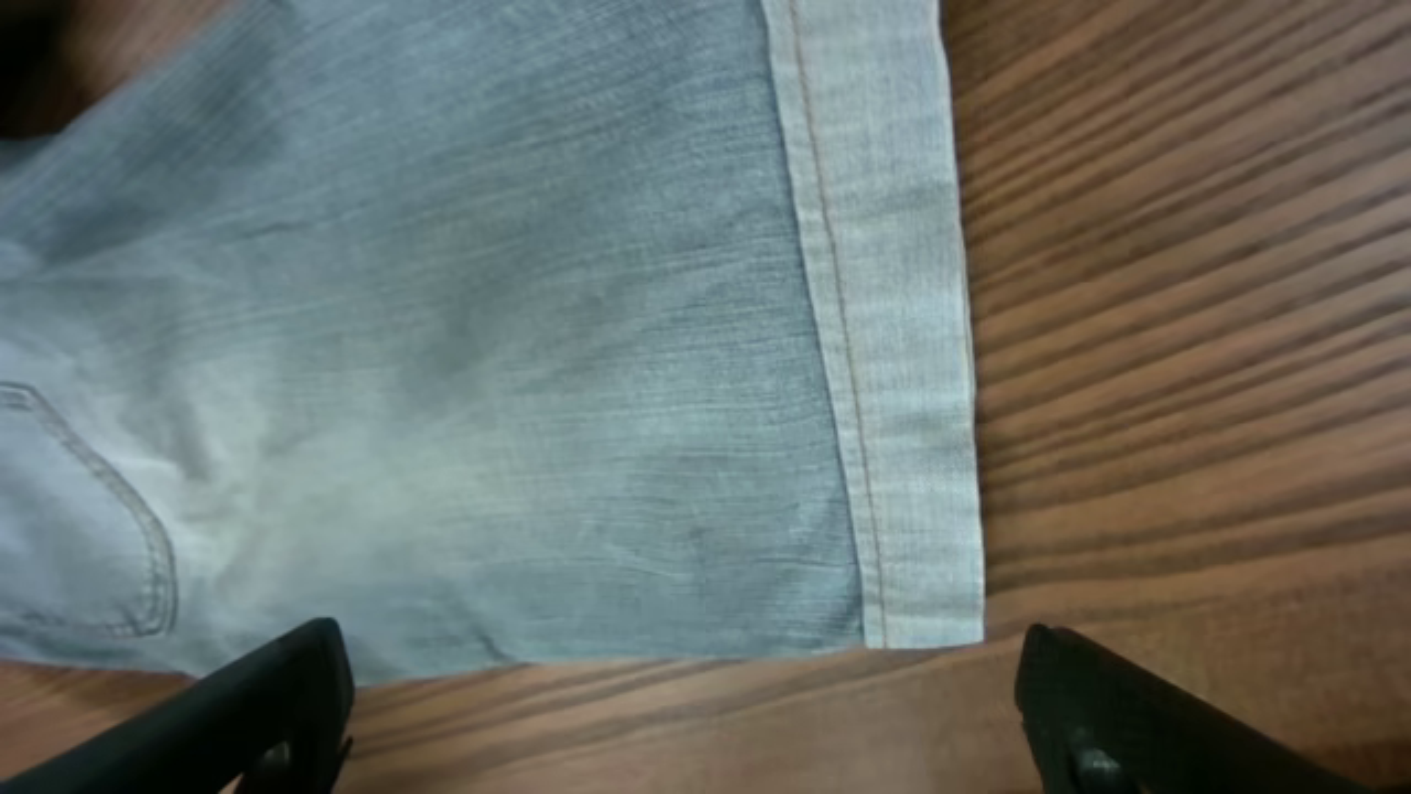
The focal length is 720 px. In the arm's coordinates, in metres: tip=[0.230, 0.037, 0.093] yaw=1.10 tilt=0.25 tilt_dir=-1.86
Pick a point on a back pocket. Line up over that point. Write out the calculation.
Back pocket: at (84, 550)
Going straight down, the gripper lands at: (800, 351)
Gap right in the picture ≈ -0.315 m
Gap up in the picture ≈ -0.135 m
Picture right, in the arm's axes = (cos(yaw), sin(yaw)) = (cos(1.10), sin(1.10)) = (0.454, 0.891)
Picture up, in the arm's axes = (-sin(yaw), cos(yaw)) = (-0.891, 0.454)
Move = gap right * picture right + gap up * picture up = -0.315 * (0.454, 0.891) + (-0.135) * (-0.891, 0.454) = (-0.023, -0.342) m
Target = tip + move = (0.230, 0.037) + (-0.023, -0.342) = (0.207, -0.305) m
Length of the move = sqrt((-0.023)^2 + (-0.342)^2) = 0.343 m
Lined up to begin with (within 0.02 m)? 0.343 >= 0.02, so no
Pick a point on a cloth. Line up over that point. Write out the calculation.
Cloth: at (488, 378)
Going straight down, the gripper lands at: (800, 351)
Gap right in the picture ≈ -0.093 m
Gap up in the picture ≈ -0.019 m
Picture right, in the arm's axes = (cos(yaw), sin(yaw)) = (cos(1.10), sin(1.10)) = (0.454, 0.891)
Picture up, in the arm's axes = (-sin(yaw), cos(yaw)) = (-0.891, 0.454)
Move = gap right * picture right + gap up * picture up = -0.093 * (0.454, 0.891) + (-0.019) * (-0.891, 0.454) = (-0.025, -0.091) m
Target = tip + move = (0.230, 0.037) + (-0.025, -0.091) = (0.205, -0.054) m
Length of the move = sqrt((-0.025)^2 + (-0.091)^2) = 0.094 m
Lined up to begin with (within 0.02 m)? 0.094 >= 0.02, so no
